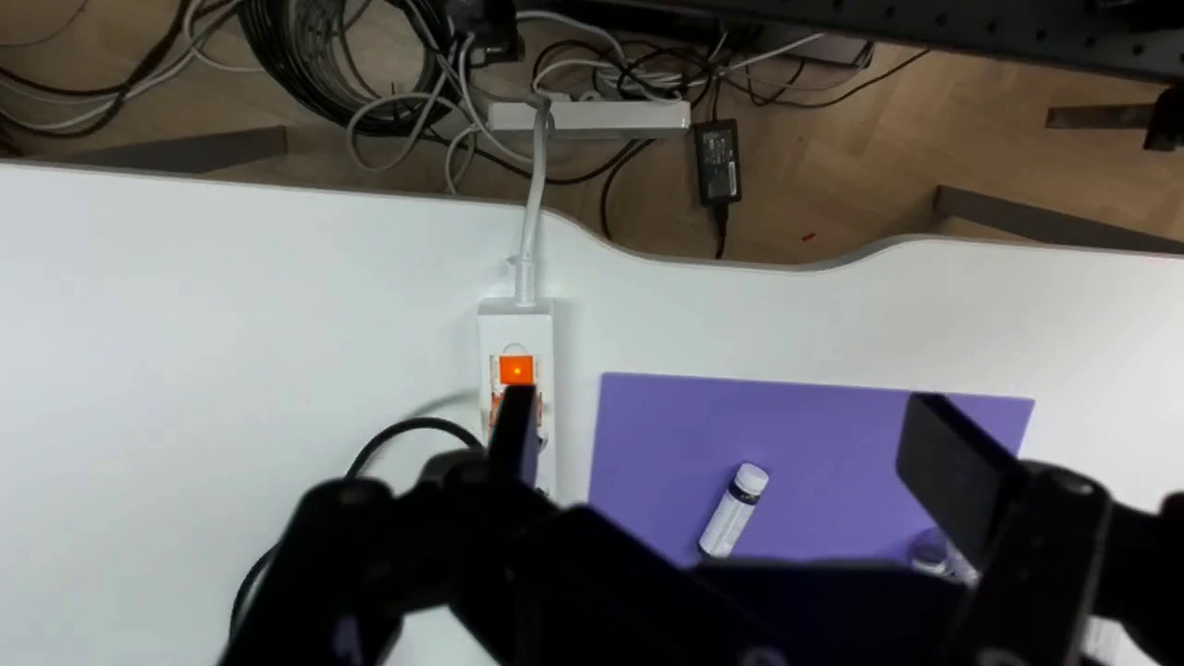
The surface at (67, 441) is 0 cm above the work surface.
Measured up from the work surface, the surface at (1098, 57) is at 4 cm.
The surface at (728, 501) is 2 cm above the work surface.
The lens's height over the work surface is 44 cm.
